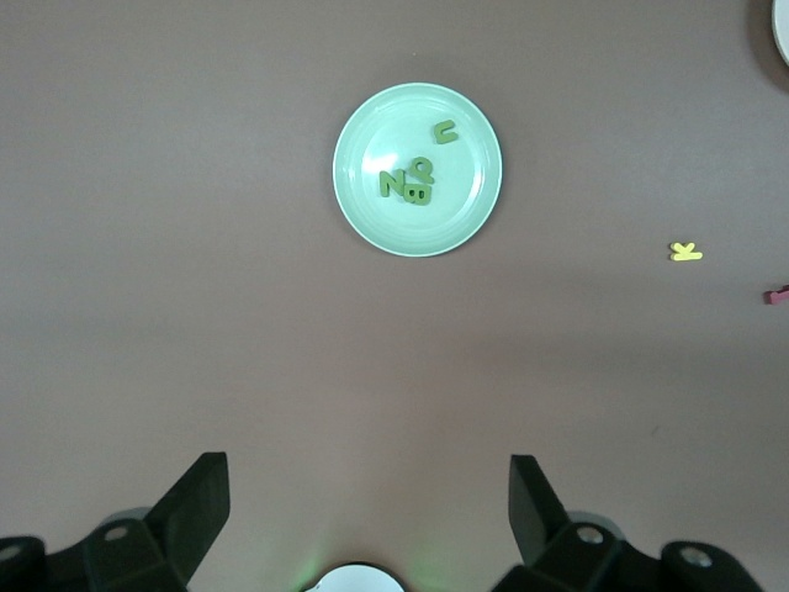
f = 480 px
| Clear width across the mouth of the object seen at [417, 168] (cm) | 18.7 |
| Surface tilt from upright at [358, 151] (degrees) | 72 |
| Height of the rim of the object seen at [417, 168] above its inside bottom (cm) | 1.5 |
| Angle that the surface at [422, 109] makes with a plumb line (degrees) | 76 |
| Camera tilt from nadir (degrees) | 11 |
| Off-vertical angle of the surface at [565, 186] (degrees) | 90 |
